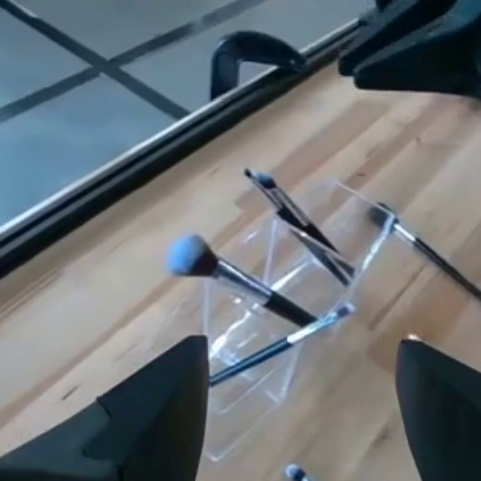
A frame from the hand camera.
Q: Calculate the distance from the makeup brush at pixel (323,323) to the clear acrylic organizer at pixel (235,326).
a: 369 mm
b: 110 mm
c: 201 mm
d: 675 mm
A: b
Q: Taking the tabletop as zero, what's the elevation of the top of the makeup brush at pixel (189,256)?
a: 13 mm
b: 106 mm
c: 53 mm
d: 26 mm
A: b
